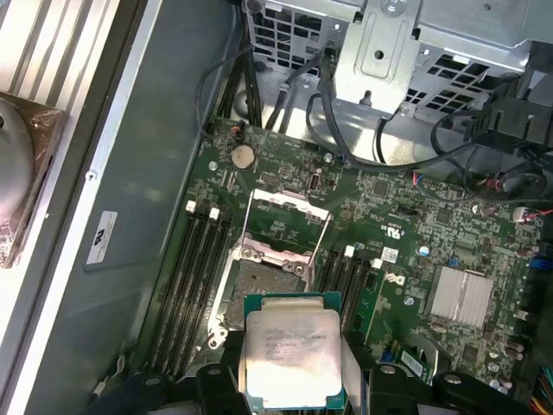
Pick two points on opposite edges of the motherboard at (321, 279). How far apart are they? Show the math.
True span ~ 29.9 cm
Edges: (174, 239), (514, 332)
Span in pixels = sqrt((514 - 174)**2 + (332 - 239)**2) = 352 px
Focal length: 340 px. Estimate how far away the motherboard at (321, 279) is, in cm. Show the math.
Depth = focal length * true span / span in pixels = 340 * 29.9 / 352 = 28.9 cm
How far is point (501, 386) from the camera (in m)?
0.279
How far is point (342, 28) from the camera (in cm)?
23.3
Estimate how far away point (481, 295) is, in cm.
27.8
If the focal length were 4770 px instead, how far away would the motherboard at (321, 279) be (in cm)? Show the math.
Depth = focal length * true span / span in pixels = 4770 * 29.9 / 352 = 405.2 cm
